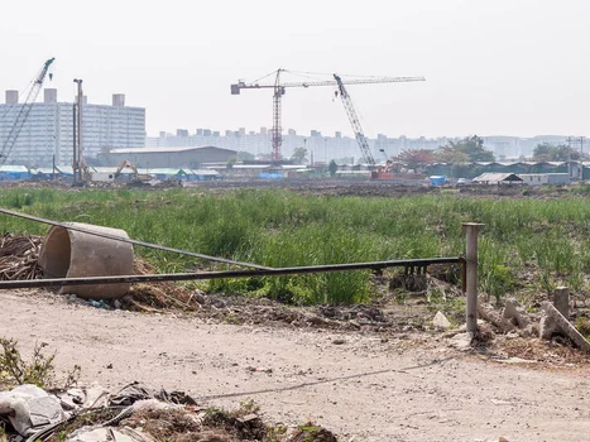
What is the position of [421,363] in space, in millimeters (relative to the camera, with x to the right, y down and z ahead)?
(1111, 1250, 8922)

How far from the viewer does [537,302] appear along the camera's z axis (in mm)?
15793

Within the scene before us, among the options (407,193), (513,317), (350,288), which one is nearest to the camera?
(513,317)

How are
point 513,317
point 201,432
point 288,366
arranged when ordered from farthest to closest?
point 513,317 → point 288,366 → point 201,432

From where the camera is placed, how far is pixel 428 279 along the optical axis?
18.1 meters

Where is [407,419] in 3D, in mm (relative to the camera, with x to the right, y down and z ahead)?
(753, 1333, 6801)

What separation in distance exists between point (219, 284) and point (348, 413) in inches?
346

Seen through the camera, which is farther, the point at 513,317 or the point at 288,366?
the point at 513,317

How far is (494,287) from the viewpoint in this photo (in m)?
16.4

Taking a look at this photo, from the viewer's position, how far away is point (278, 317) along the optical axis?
41.6 feet

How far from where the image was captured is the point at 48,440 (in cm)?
588

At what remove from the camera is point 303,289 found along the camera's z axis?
15.4 metres

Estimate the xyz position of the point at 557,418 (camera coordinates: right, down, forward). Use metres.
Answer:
(1.77, 1.33, 6.81)

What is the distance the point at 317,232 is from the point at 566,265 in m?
5.88

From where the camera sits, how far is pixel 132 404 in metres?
6.35

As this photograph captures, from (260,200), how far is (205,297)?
78.6ft

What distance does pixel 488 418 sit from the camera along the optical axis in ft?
22.4

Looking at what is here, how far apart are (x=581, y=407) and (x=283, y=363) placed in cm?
271

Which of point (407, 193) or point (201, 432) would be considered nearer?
point (201, 432)

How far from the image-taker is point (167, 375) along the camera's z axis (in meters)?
8.08

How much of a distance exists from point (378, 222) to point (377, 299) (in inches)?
523

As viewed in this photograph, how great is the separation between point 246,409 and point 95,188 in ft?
242
